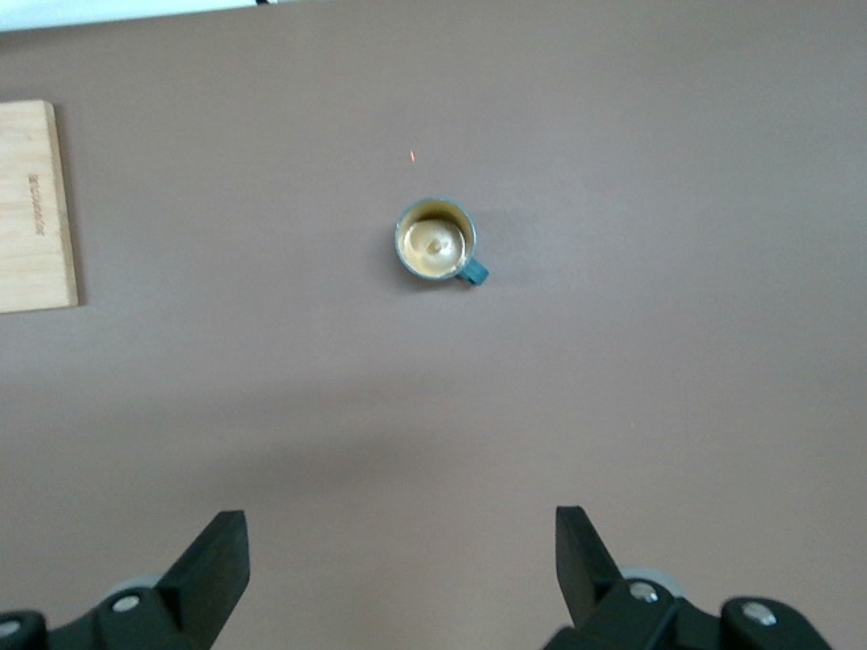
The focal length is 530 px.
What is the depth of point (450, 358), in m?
0.628
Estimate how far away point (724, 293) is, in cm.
62.3
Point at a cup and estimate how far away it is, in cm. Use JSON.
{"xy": [435, 233], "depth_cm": 61.8}
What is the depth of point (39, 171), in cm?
59.7
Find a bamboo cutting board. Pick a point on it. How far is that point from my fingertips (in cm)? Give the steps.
Where the fingertips would meet: at (402, 517), depth ~ 16.4 cm
Bamboo cutting board: at (37, 274), depth ~ 60.3 cm
Ahead = object depth - fingertip depth = 60.3 - 16.4 = 43.9 cm
Right of the fingertips ~ -45.3 cm
Down from the fingertips ~ -12.1 cm
Total distance = sqrt(ahead**2 + right**2 + down**2) = sqrt(43.9**2 + (-45.3)**2 + (-12.1)**2) = 64.2 cm
